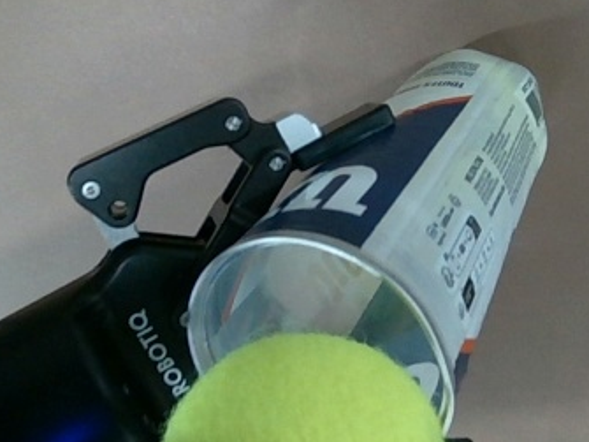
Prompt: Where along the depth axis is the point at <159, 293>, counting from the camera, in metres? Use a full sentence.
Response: The point at <159, 293> has a depth from the camera of 0.22 metres.

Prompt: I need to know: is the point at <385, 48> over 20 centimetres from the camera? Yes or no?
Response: yes

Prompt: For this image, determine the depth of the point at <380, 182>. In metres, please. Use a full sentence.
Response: The point at <380, 182> sits 0.18 metres from the camera.

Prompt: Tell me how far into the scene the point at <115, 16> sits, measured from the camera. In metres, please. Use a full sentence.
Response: In this image, the depth of the point at <115, 16> is roughly 0.39 metres.

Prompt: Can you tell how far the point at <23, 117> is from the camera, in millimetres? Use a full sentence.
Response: The point at <23, 117> sits 451 millimetres from the camera.

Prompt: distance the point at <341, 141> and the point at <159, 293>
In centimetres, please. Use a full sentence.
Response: The segment joining the point at <341, 141> and the point at <159, 293> has a length of 7 centimetres.

